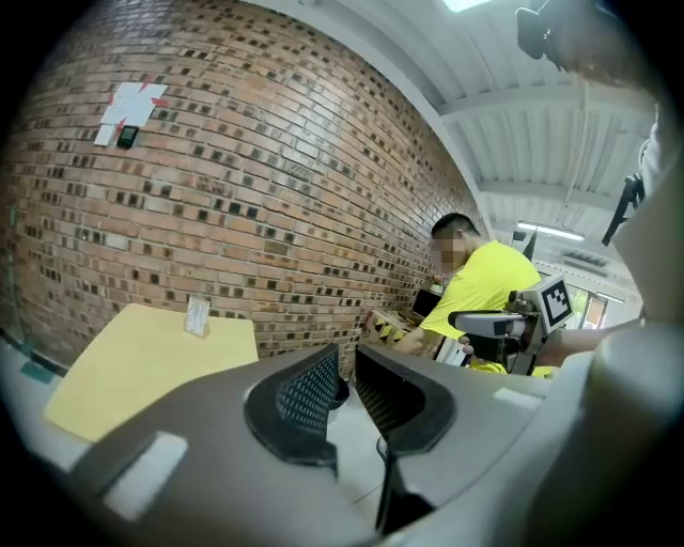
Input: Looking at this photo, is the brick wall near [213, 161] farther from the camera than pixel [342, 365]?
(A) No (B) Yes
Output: A
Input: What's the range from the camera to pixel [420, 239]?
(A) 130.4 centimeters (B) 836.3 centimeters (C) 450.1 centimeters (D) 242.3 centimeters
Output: A
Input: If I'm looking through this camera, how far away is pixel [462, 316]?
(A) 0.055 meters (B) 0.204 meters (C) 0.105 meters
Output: B
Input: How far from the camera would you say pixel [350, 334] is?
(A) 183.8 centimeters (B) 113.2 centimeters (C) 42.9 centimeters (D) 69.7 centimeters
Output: B
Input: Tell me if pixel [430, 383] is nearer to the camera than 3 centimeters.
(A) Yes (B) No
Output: B
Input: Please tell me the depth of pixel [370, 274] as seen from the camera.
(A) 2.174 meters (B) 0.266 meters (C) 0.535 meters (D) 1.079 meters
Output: D
